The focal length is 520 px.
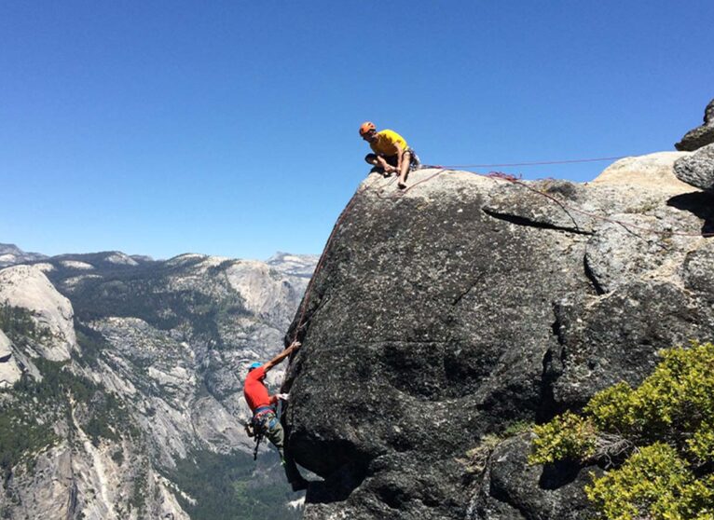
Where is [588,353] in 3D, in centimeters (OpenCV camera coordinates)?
(515, 208, 1156)

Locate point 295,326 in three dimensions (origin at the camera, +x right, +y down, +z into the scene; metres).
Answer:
(-2.09, 2.28, 17.83)

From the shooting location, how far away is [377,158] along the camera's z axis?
18.8 meters

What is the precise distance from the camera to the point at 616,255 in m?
13.3

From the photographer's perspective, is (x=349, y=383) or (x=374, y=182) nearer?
(x=349, y=383)

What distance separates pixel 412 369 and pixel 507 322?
284cm

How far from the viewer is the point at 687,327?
11075 millimetres

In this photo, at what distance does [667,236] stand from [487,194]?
4.92 meters

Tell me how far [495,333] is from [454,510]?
4.58 meters

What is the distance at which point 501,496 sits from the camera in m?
11.5

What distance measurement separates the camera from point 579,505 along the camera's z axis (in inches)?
404

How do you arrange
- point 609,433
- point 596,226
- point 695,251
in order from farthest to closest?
point 596,226, point 695,251, point 609,433

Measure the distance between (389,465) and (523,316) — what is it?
211 inches

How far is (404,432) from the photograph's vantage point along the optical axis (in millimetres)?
13808

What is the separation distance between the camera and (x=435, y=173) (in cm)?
1724

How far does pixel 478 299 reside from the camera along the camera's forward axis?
46.8 ft

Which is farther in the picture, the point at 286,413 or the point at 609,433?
the point at 286,413

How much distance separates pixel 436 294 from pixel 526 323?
2500mm

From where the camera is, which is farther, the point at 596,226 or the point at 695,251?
the point at 596,226

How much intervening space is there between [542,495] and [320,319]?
784 centimetres

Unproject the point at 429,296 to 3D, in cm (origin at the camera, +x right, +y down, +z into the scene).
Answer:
(204, 104, 1465)

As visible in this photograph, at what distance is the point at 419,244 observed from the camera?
15.4m

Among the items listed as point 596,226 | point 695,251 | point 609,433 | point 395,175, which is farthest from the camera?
point 395,175
